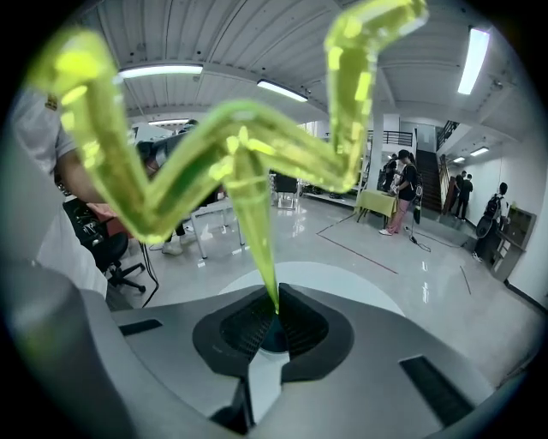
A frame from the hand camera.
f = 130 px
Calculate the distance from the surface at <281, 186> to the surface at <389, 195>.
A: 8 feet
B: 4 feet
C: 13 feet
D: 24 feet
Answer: A
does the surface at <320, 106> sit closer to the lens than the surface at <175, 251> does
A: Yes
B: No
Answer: B
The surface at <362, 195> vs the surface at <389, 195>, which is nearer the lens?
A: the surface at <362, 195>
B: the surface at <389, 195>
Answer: B
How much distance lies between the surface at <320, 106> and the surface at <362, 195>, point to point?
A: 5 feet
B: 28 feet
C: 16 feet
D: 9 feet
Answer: D
